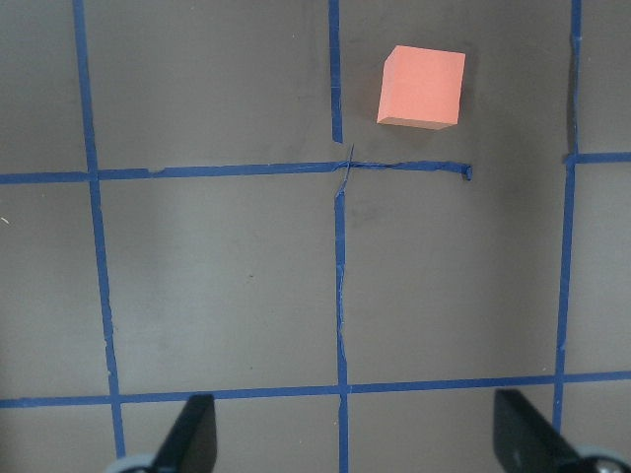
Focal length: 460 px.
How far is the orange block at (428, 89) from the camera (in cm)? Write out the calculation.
Actual size ~ 7.0 cm
Edge pixels: (382, 83), (459, 93)
Size in pixels = sqrt((459 - 382)**2 + (93 - 83)**2) = 78 px
Depth = focal length * actual size / size in pixels = 460 * 7.0 / 78 = 41.3 cm
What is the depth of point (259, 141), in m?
0.45
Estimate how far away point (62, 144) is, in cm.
44.6
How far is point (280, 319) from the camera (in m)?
0.48
